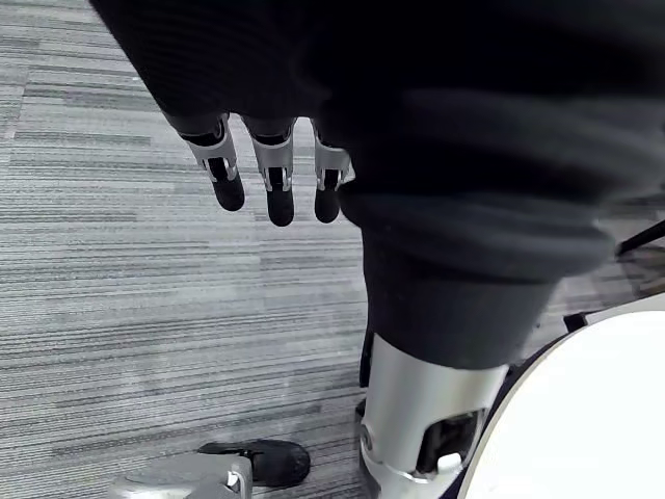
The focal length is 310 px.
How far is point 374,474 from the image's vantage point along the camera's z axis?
0.287 ft

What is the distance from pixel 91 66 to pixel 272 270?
0.698 metres

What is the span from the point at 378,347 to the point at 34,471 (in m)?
0.695

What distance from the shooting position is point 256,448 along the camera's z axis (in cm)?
54.4

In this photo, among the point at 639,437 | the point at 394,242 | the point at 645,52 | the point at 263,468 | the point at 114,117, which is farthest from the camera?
the point at 114,117

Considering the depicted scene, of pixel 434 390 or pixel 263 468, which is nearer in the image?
pixel 434 390

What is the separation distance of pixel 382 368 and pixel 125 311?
0.658m

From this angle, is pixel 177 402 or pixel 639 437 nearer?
pixel 639 437

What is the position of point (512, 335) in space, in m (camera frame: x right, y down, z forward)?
(0.035, 0.015, 0.063)

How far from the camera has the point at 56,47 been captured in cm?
77.9

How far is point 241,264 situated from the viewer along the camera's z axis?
2.207 feet

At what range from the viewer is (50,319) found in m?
0.557

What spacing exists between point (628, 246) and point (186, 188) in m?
1.286

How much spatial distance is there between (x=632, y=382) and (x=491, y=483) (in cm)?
20.3

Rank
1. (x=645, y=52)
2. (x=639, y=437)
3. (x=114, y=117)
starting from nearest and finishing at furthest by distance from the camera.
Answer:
(x=645, y=52)
(x=639, y=437)
(x=114, y=117)

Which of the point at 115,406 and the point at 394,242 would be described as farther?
the point at 115,406

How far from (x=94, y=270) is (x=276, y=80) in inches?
27.73

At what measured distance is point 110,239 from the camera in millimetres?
632

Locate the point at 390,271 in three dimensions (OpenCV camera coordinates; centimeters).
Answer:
(1.1, 0.2, 6.7)

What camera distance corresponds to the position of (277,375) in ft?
1.992

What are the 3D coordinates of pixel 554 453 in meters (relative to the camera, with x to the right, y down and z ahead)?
(0.193, 0.172, 0.280)

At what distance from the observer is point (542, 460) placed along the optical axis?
0.275 meters

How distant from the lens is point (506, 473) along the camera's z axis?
0.865 feet
